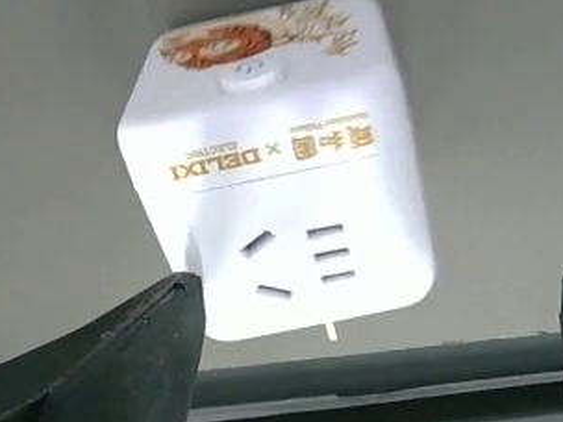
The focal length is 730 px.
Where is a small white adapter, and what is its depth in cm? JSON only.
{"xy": [267, 136], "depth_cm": 13.4}
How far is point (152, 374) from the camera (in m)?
0.12
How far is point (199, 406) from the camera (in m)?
0.26
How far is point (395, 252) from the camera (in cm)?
15.2
